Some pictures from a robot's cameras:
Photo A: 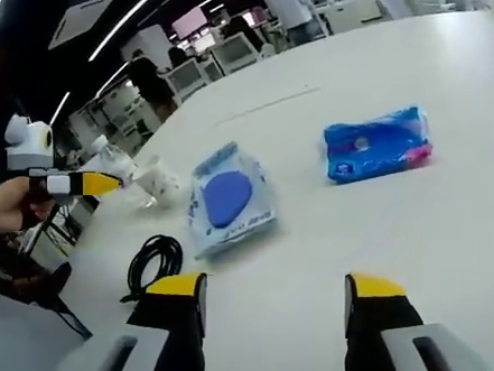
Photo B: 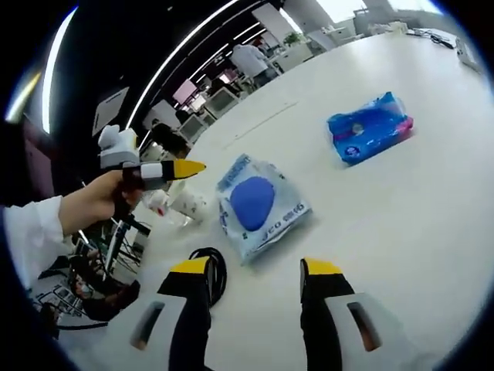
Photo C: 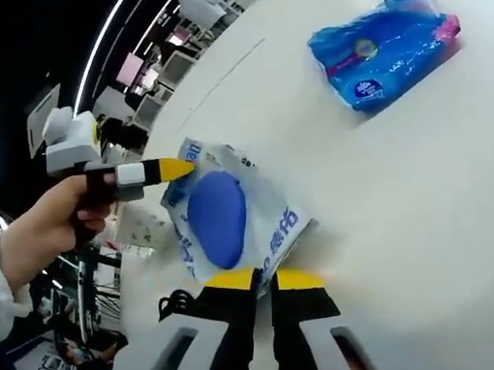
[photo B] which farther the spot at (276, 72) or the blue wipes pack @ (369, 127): spot at (276, 72)
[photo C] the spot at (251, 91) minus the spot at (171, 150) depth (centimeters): -21
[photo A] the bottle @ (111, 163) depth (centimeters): 41
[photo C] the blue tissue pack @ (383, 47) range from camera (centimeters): 10
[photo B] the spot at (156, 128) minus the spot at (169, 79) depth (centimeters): -111
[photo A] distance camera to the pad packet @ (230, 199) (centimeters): 33
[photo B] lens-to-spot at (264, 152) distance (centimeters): 35
